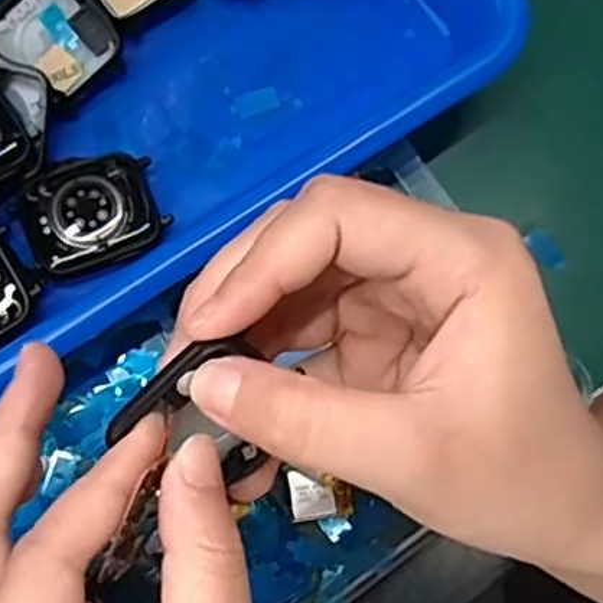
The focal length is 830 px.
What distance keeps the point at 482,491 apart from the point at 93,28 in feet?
0.672

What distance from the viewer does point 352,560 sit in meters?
0.258

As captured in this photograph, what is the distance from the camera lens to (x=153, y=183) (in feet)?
0.930

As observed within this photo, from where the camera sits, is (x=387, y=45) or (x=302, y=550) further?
(x=387, y=45)

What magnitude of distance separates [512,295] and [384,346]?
1.72 inches

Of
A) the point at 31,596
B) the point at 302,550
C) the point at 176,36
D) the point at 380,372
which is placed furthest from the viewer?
the point at 176,36

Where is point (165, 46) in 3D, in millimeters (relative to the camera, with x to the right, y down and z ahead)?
(-48, -87, 296)

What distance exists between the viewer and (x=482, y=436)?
0.186 meters

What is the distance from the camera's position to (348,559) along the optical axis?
25.8 centimetres

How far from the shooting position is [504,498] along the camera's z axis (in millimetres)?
189

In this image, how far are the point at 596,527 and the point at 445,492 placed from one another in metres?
0.047

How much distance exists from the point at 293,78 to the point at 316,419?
0.531 ft

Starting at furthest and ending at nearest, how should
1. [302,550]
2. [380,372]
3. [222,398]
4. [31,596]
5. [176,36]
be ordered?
1. [176,36]
2. [302,550]
3. [380,372]
4. [222,398]
5. [31,596]

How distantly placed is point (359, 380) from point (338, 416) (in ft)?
0.177

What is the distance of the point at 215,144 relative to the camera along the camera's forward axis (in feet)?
0.954

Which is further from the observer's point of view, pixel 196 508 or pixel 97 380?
pixel 97 380

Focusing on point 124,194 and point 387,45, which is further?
point 387,45

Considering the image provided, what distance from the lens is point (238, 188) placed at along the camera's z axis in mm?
288

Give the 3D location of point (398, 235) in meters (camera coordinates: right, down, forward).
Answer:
(0.021, -0.014, 0.188)

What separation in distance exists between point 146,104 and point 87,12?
1.45 inches

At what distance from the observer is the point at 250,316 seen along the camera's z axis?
18.6 cm

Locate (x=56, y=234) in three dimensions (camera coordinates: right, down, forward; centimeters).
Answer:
(-7.9, -2.1, 26.5)

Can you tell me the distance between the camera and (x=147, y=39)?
0.970 ft
